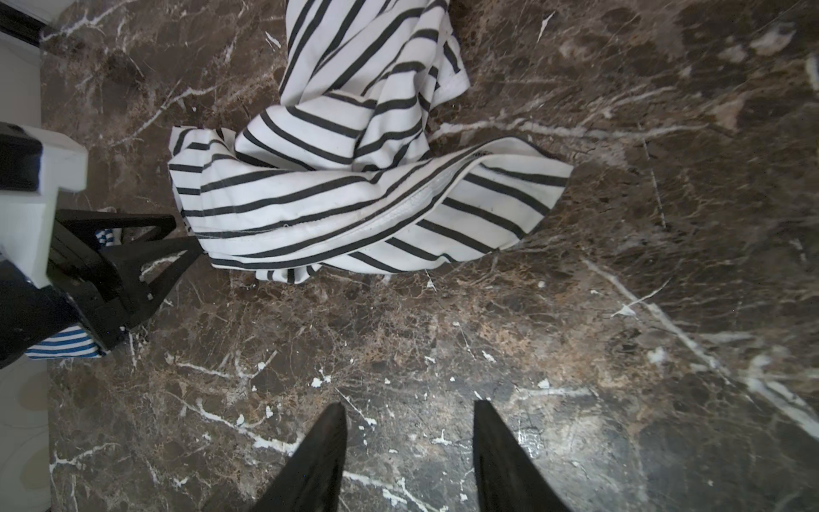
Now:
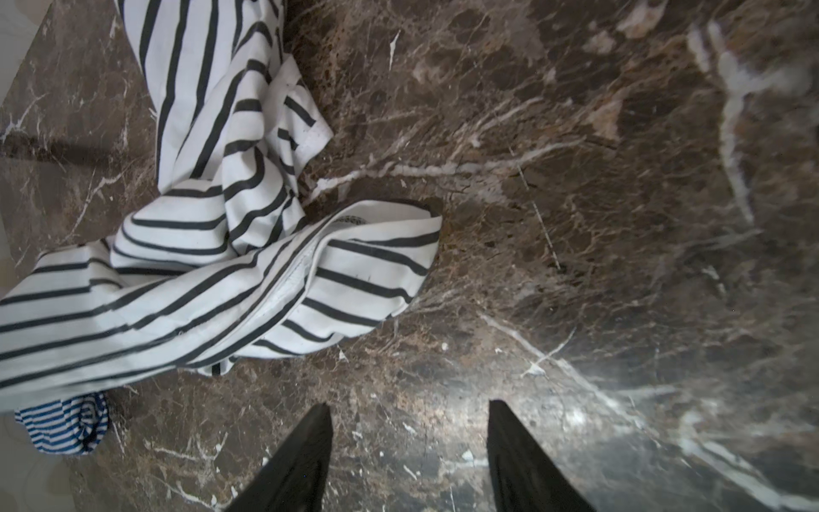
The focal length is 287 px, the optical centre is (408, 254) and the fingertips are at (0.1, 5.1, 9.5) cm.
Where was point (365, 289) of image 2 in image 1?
[487, 218]
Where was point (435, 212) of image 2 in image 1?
[562, 164]
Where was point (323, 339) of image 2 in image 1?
[433, 257]
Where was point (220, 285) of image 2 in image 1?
[342, 190]
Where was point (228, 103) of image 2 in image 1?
[387, 34]
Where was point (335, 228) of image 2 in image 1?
[479, 156]
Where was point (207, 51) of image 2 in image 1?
out of view
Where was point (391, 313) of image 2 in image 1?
[500, 246]
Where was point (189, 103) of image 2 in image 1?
[331, 31]
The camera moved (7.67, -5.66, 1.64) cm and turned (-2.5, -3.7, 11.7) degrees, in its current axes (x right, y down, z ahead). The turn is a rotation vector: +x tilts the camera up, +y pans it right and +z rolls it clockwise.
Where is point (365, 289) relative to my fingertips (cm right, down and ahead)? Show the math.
In image 1: (487, 218)
Lens distortion: small
With the camera's turn undone = (487, 218) rotated by (2.5, 3.7, -11.7) degrees = (497, 187)
Parallax in x = 497 - 365 = 132 px
Pixels from centre = 497 - 408 = 89 px
Depth = (focal length * move right - pixels from centre * move ahead) / parallax = (287 * 7.67 - 89 * 1.64) / 132 = (2201.29 - 145.96) / 132 = 2055.33 / 132 = 15.6 cm
Right of the camera = (x - centre x) * depth / focal length = (365 - 408) * 15.6 / 287 = -2.3 cm
Down from the camera = (y - centre y) * depth / focal length = (289 - 254) * 15.6 / 287 = 1.9 cm
Offset = (right, down, depth) - fingertips = (-2.3, 1.9, 15.6) - (0.1, 5.1, 9.5) = (-2.4, -3.2, 6.1) cm
Is that point where the fingertips would close? no
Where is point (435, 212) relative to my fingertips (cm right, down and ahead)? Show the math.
In image 1: (562, 164)
Lens distortion: small
With the camera's turn undone = (562, 164) rotated by (2.5, 3.7, -11.7) degrees = (565, 113)
Parallax in x = 565 - 435 = 130 px
Pixels from centre = 565 - 408 = 157 px
Depth = (focal length * move right - pixels from centre * move ahead) / parallax = (287 * 7.67 - 157 * 1.64) / 130 = (2201.29 - 257.48) / 130 = 1943.81 / 130 = 15.0 cm
Right of the camera ≈ 1.4 cm
Down from the camera ≈ -2.0 cm
Offset = (right, down, depth) - fingertips = (1.4, -2.0, 15.0) - (0.1, 5.1, 9.5) = (1.3, -7.1, 5.5) cm
Is that point where the fingertips would close? no
